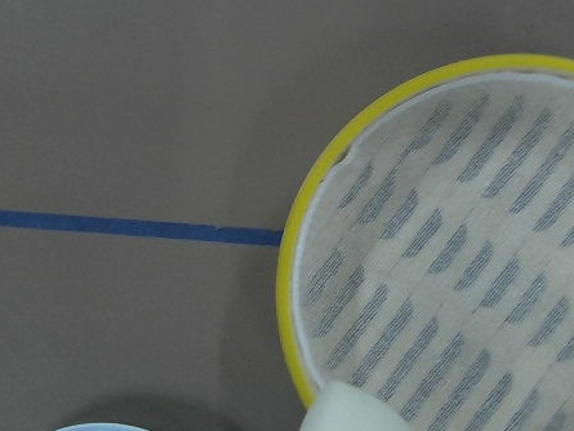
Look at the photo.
Q: distance from camera to the spot at column 548, row 314? In cm, please.
A: 31.1 cm
Q: the spot at column 137, row 13 further than 80 cm from cam
Reply YES or NO.
A: NO
Q: Using depth, how far is the spot at column 199, row 243 from the spot at column 548, row 314? In cm, please.
A: 20.1 cm
Q: Please tell me the depth of the spot at column 467, row 10 as seen from the camera. In cm, please.
A: 34.2 cm
Q: How far into the scene is the spot at column 382, row 44, counting from the camera? In cm, please.
A: 35.0 cm
Q: What's the z-distance of the spot at column 199, row 243 from the camera? In cm, please.
A: 36.5 cm
Q: Please report the distance between the lens and the spot at column 493, row 27. In cm, please.
A: 34.0 cm
Q: Let me know the depth of the spot at column 328, row 20. In cm, please.
A: 35.5 cm
